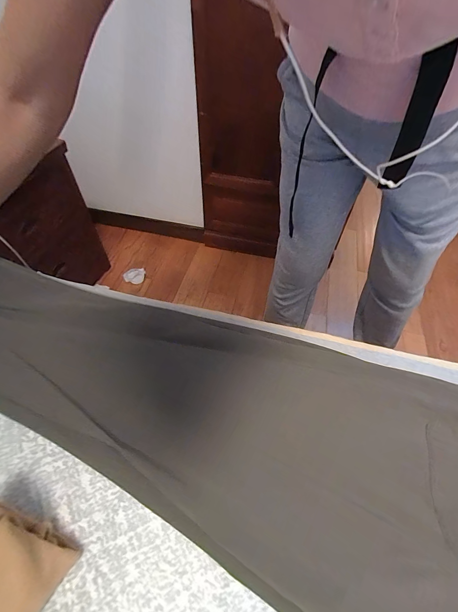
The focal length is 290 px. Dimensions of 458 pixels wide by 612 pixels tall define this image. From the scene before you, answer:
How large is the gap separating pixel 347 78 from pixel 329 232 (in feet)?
0.889

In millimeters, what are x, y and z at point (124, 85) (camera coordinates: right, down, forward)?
(-390, -819, 1110)

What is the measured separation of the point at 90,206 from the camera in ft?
3.522

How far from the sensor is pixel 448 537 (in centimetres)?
28.8

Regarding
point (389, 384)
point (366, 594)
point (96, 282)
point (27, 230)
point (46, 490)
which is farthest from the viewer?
point (96, 282)

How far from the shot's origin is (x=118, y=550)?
0.286m

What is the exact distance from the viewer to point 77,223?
1.098 m

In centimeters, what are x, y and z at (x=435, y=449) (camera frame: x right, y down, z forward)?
(25.0, 17.4, 33.6)

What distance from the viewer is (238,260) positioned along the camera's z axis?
133.2 cm

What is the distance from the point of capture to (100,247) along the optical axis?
1250mm

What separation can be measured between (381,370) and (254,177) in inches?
32.44

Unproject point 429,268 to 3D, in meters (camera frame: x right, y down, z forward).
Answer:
(0.446, -0.082, 0.632)

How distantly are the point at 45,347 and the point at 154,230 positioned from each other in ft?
3.200

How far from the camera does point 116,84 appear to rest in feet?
3.547

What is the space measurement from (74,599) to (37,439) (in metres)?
0.171

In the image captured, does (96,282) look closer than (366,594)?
No

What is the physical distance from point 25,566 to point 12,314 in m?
0.355

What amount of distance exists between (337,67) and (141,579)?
2.045ft

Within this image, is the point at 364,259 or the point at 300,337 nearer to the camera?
the point at 300,337

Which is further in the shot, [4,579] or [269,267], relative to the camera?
[269,267]

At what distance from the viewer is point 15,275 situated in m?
0.471

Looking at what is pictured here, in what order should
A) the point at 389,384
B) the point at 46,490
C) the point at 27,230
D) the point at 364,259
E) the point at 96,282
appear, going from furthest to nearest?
1. the point at 364,259
2. the point at 96,282
3. the point at 27,230
4. the point at 389,384
5. the point at 46,490

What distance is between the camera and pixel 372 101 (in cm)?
39.6
